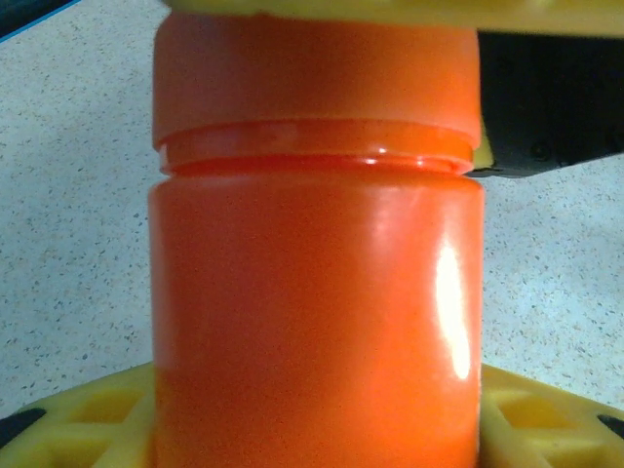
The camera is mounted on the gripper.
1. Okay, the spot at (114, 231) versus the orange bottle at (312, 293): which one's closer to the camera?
the orange bottle at (312, 293)
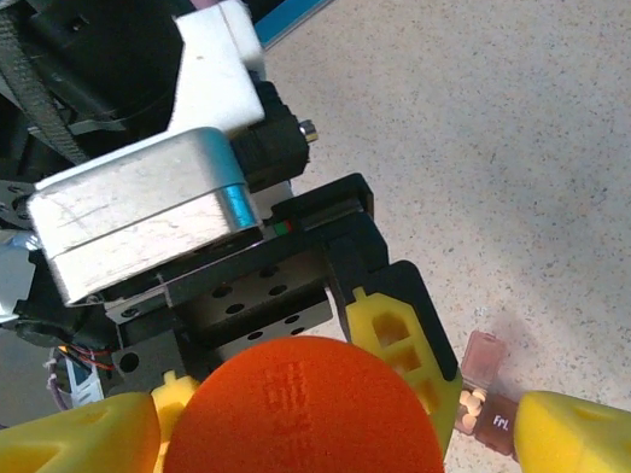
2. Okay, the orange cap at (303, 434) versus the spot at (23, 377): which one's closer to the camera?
the orange cap at (303, 434)
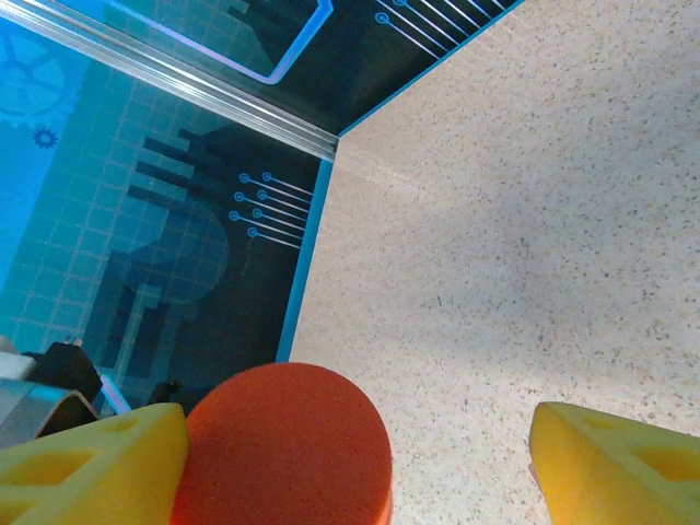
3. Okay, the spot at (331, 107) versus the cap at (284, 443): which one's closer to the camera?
the cap at (284, 443)
